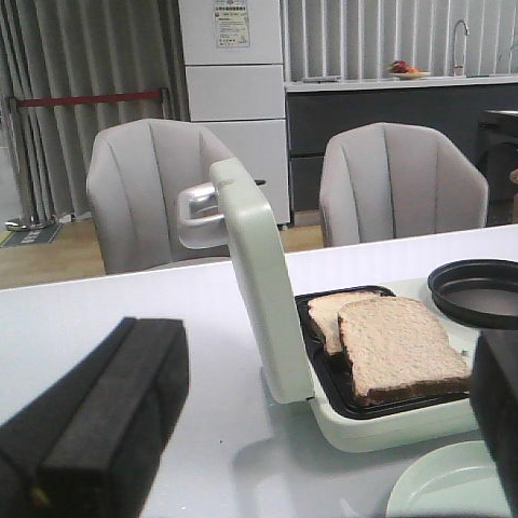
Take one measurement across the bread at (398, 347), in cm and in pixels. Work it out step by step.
True size: about 9.8 cm
Edge pixels: (347, 355), (448, 340)
Apparent size = sqrt((448 - 347)^2 + (355 - 340)^2) = 102 px
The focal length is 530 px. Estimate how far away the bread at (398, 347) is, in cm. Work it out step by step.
Distance = focal length * true size / apparent size = 530 * 9.8 / 102 = 50.9 cm
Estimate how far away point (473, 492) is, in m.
0.429
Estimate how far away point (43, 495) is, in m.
0.069
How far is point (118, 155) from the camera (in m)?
1.627
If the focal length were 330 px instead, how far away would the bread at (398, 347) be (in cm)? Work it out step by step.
Distance = focal length * true size / apparent size = 330 * 9.8 / 102 = 31.7 cm
